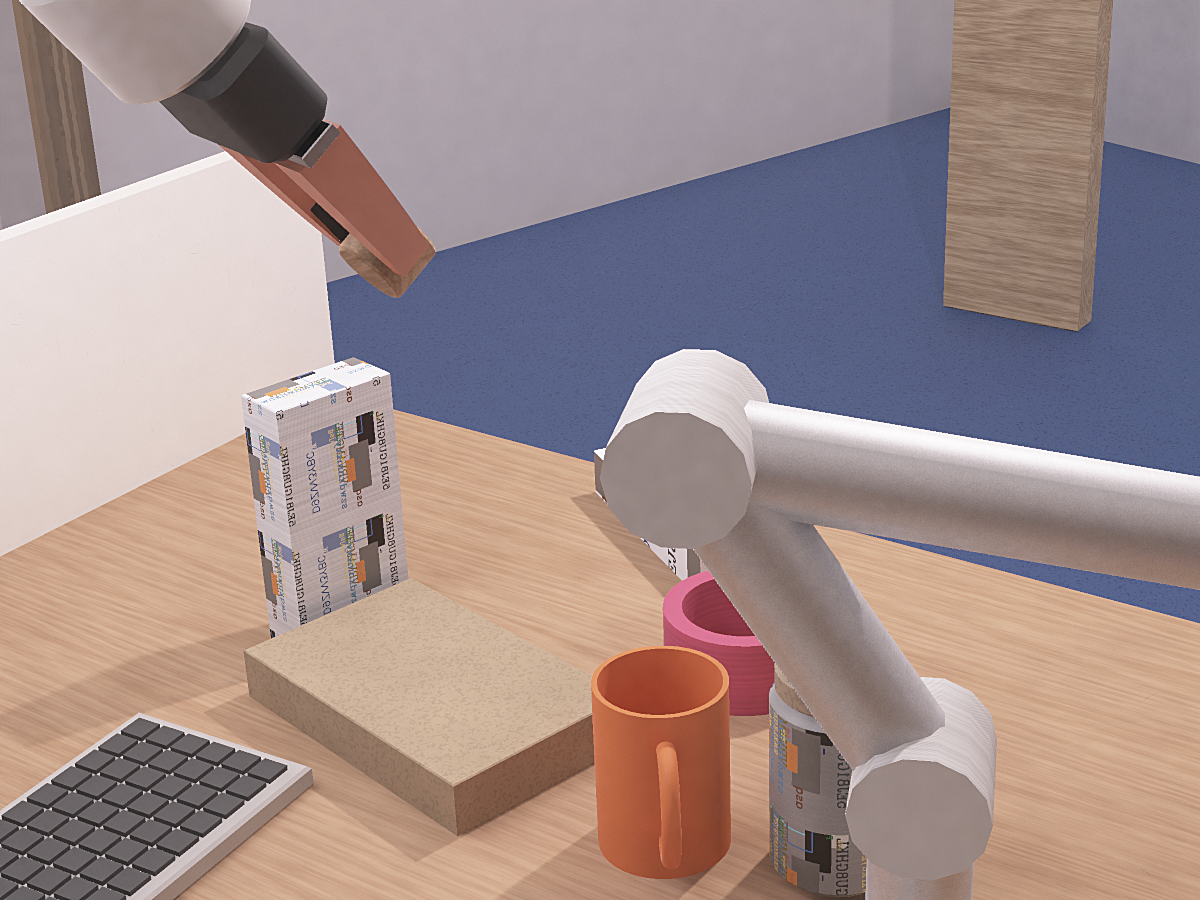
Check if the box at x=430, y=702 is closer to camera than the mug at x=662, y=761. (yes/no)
No

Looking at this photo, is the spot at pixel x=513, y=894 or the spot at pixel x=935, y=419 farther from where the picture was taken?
spot at pixel x=935, y=419

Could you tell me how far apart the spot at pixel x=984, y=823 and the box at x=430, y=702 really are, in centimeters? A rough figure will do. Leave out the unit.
40

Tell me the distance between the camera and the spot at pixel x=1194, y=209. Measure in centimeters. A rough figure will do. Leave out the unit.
414

